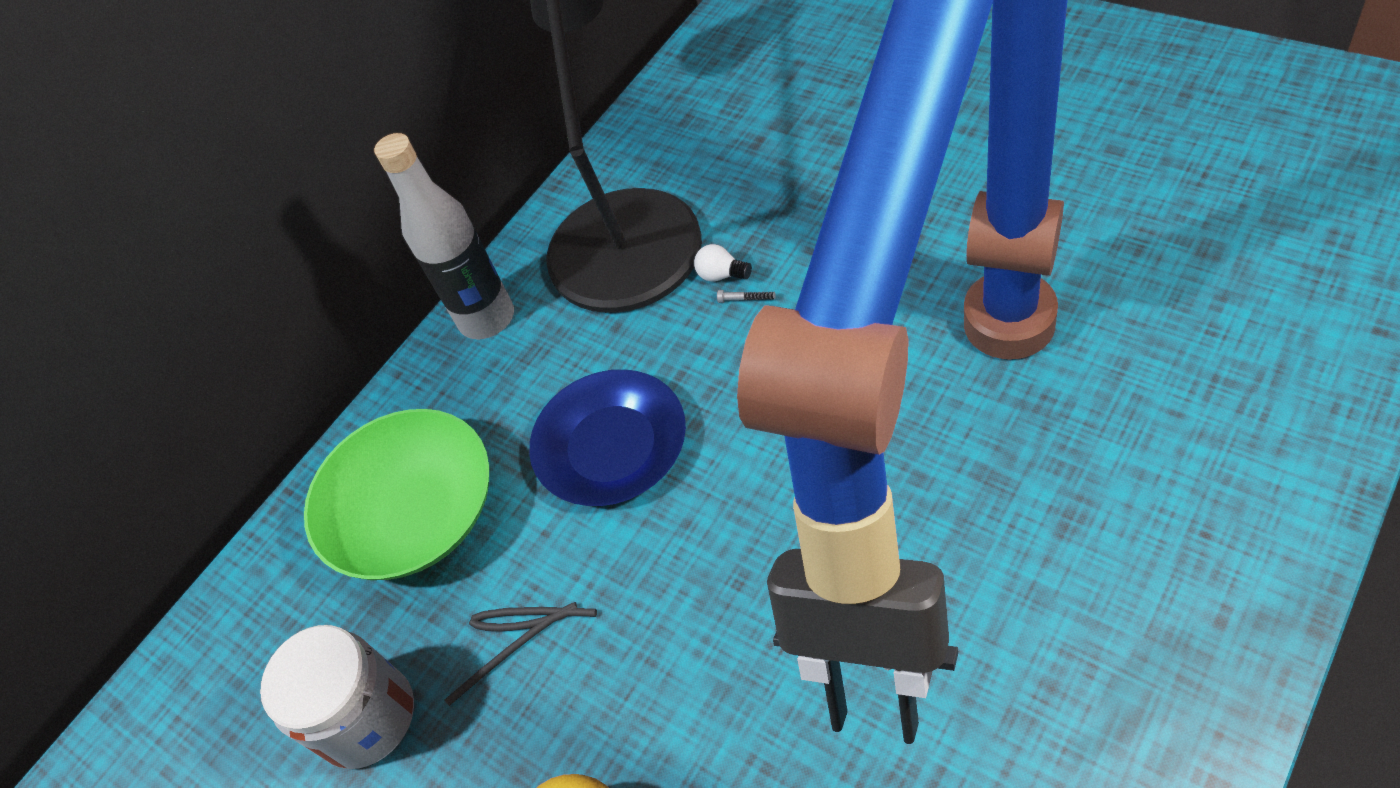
Input: Camera distance of the jar at pixel (337, 696) in millimeters? Roughly is fine.
Output: 806
Input: What's the depth to the bulb at pixel (719, 264) in millimeters? Roughly is fine.
Output: 1063
Input: Which object lies further away from the lens, the bowl at pixel (397, 495) or the point at (328, 735)?
Output: bowl at pixel (397, 495)
Input: Which sits in front relative to the camera, the point at (716, 251) or the point at (329, 696)?
Output: point at (329, 696)
Input: Distance of the jar at pixel (337, 696) relative to the plate at pixel (607, 437) in millimeters? Roughly is fine.
Output: 322
